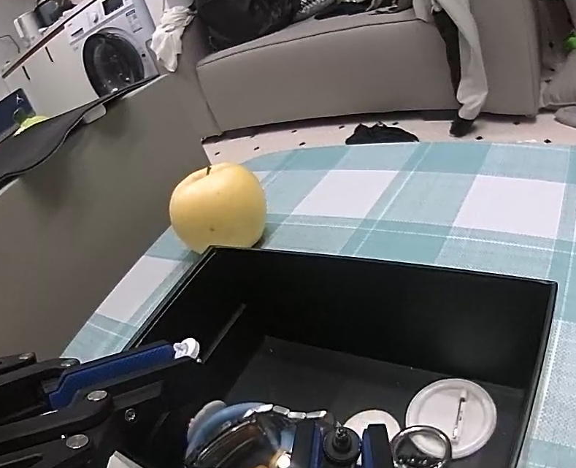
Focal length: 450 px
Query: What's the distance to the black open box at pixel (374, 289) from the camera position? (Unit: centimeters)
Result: 19.1 centimeters
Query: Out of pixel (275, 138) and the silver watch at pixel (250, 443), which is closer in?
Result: the silver watch at pixel (250, 443)
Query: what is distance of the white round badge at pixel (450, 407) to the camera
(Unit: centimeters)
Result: 18.4 centimeters
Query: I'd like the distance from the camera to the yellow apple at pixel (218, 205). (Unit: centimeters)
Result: 31.8 centimeters
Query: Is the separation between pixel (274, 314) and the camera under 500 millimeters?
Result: yes
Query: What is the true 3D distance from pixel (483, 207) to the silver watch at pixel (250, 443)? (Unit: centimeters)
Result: 23.0 centimeters
